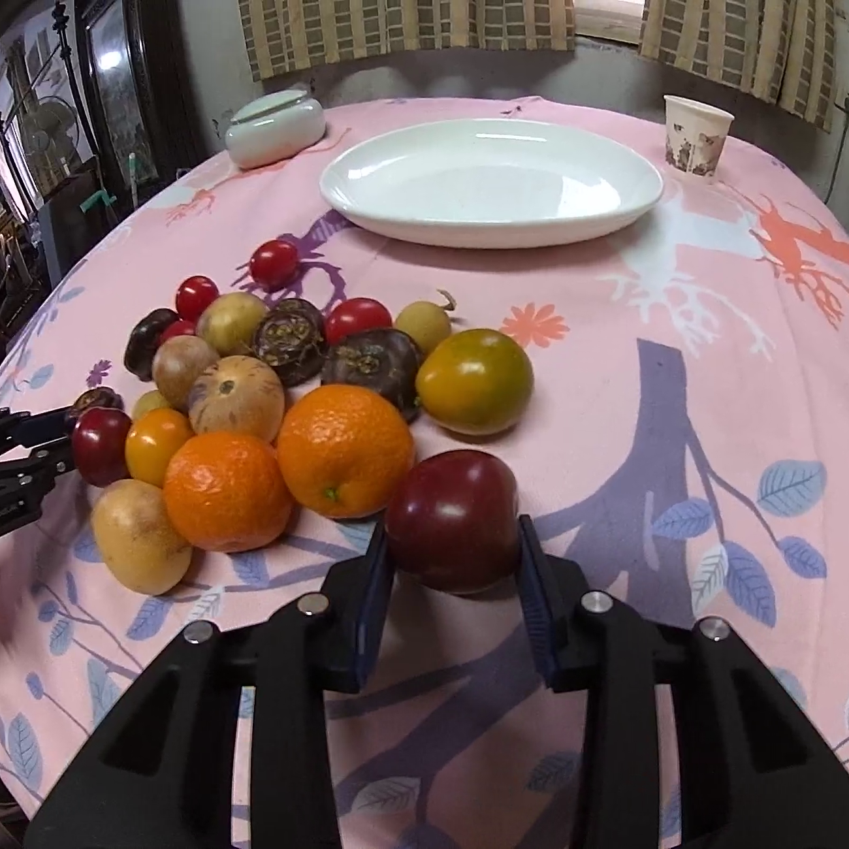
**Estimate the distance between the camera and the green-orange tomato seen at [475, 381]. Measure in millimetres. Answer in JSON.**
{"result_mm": 131}

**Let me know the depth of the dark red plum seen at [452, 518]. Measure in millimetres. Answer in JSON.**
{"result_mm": 95}

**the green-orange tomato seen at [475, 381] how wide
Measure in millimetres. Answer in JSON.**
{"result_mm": 38}

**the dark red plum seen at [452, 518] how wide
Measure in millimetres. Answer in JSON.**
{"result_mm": 34}

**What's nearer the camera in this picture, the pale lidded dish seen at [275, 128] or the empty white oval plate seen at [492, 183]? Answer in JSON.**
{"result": "empty white oval plate"}

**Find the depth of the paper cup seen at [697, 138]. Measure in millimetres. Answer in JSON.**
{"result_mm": 250}

